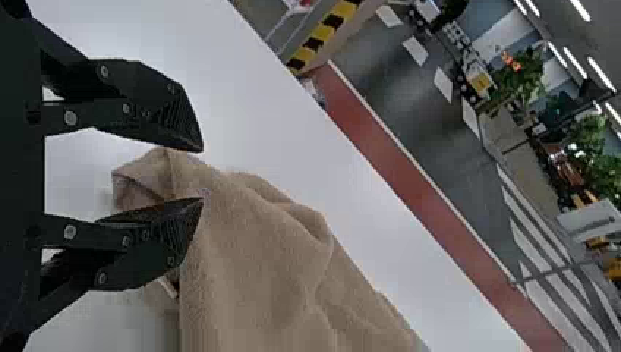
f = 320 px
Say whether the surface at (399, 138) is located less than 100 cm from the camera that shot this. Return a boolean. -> False
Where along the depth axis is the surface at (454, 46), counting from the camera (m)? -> 10.446 m
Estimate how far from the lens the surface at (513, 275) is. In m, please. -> 3.293 m
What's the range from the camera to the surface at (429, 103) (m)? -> 4.888 m
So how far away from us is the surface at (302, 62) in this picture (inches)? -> 85.7 in
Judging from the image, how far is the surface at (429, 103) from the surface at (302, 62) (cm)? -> 332.6 cm
